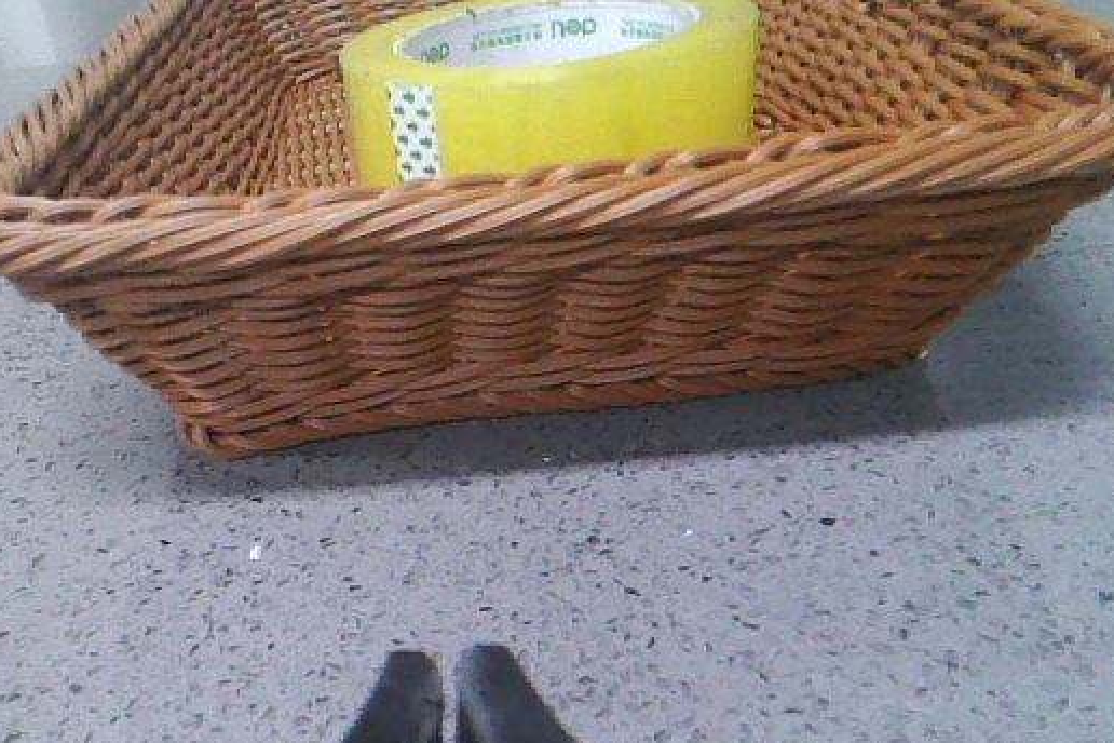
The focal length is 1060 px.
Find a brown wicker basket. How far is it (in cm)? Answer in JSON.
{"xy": [504, 238], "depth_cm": 18.6}
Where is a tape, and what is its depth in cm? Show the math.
Position in the image: (551, 80)
Edge pixels: (348, 102), (754, 58)
Size in the image = √((754 − 348)² + (102 − 58)²) = 408 px
True size ≈ 10.2 cm
Distance = focal length × true size / size in the image = 1060 × 10.2 / 408 = 26.5 cm
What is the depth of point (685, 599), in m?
0.19
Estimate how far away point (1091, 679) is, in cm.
16.9
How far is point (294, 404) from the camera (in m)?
0.23
